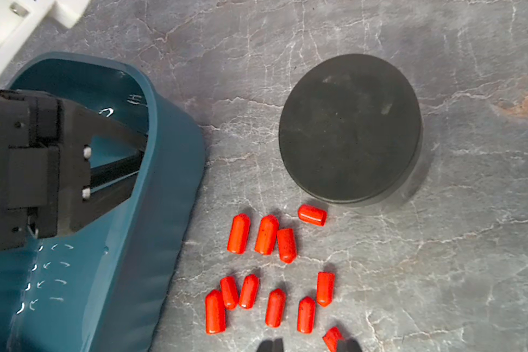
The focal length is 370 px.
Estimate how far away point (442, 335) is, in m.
0.19
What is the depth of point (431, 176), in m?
0.21
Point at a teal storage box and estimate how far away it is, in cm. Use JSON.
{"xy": [164, 223], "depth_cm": 22.8}
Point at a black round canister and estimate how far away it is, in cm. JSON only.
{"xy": [349, 126], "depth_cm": 17.0}
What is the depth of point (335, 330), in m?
0.20
